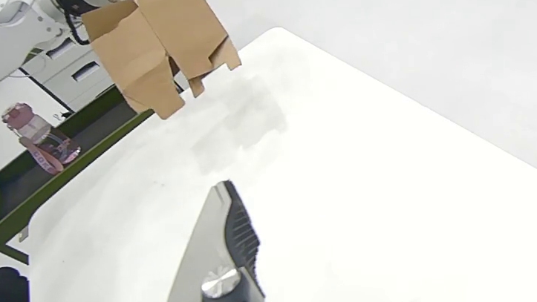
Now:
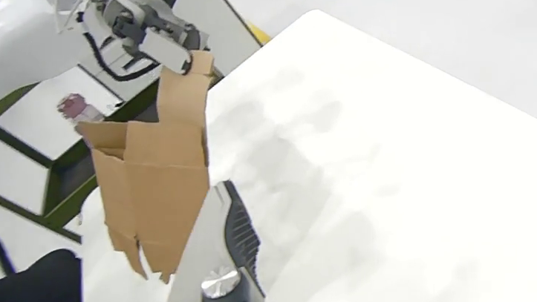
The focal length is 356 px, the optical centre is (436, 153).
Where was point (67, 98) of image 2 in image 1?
[12, 108]
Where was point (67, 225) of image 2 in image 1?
[9, 242]
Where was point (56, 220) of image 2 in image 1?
out of view
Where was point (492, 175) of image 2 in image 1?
[451, 189]
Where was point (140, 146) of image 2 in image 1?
moved
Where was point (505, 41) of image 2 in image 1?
[467, 59]
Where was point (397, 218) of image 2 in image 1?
[361, 231]
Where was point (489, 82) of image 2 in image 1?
[452, 99]
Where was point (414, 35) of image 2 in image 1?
[379, 50]
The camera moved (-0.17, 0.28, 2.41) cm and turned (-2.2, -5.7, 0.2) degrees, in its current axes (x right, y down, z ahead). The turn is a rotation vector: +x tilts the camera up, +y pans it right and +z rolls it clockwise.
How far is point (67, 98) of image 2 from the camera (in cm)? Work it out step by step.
Same point in image 1: (12, 108)
Lens distortion: too large to triangulate
Depth by eye ≈ 85.2 cm
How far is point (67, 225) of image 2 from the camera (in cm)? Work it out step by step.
Same point in image 1: (9, 242)
Lens distortion: too large to triangulate
Depth by eye ≈ 82.4 cm
